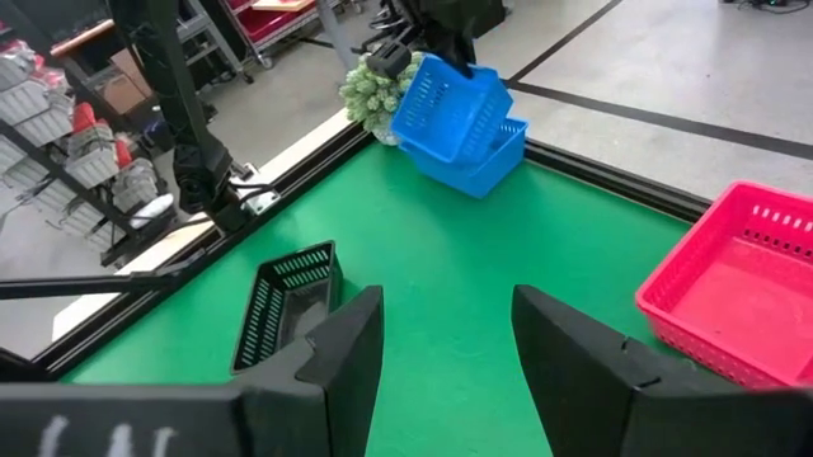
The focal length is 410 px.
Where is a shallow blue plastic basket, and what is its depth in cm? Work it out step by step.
Position in the image: (452, 109)
Opposite edges: (430, 155), (475, 66)
Span in the image = √((475 − 430)² + (155 − 66)²) = 100 px
Actual span ≈ 12.1 cm
Depth = focal length × actual span ÷ span in the image = 410 × 12.1 ÷ 100 = 49.6 cm
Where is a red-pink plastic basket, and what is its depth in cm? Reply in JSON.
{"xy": [724, 297], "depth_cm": 34.3}
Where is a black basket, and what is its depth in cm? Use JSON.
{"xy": [297, 283], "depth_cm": 54.1}
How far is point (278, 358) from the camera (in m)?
0.066
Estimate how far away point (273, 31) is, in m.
3.974
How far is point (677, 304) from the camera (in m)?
0.351
